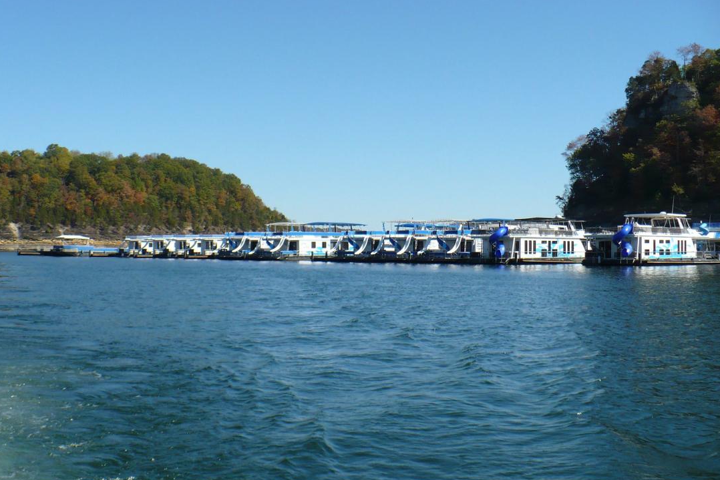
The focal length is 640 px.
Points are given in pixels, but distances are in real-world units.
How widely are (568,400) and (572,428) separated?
6.97 ft

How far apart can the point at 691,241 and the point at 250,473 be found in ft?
253

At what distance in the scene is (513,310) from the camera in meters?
32.0

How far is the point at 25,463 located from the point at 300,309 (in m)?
22.8

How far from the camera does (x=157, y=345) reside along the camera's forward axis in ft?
69.4

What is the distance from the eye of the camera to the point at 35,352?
19473mm

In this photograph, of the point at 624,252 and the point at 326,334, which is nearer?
the point at 326,334

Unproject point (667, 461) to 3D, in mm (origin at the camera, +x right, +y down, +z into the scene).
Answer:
(5259, 3796, 11039)

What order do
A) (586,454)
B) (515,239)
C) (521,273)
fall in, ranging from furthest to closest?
(515,239), (521,273), (586,454)

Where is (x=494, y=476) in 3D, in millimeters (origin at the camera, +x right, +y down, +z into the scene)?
(2141, 3776, 10213)

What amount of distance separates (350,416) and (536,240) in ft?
221

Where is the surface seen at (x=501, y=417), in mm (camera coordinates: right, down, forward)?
(2955, 3705, 13395)

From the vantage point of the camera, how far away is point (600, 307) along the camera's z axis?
33.3 metres

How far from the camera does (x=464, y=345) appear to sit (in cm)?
2192

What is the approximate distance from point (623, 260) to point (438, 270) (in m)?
20.3

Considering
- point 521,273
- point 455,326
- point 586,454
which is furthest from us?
point 521,273

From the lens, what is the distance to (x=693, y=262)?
71.9 meters

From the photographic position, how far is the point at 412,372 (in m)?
17.7

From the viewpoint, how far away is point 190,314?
1171 inches

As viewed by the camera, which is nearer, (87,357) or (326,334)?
(87,357)

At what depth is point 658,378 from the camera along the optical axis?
17016 millimetres

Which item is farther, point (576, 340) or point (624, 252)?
point (624, 252)

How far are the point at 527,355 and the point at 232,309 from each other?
54.9 feet
